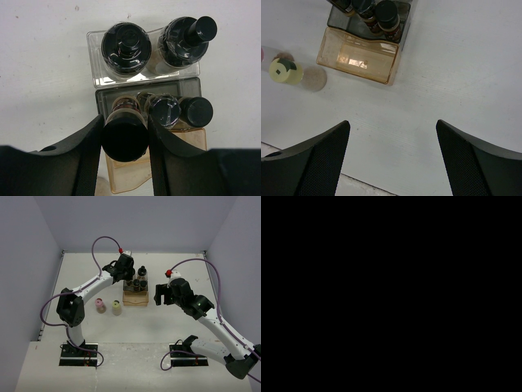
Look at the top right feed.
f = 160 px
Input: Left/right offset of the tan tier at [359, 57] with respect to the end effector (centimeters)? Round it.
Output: 8 left
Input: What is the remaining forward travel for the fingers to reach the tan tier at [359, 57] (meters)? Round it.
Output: 0.24
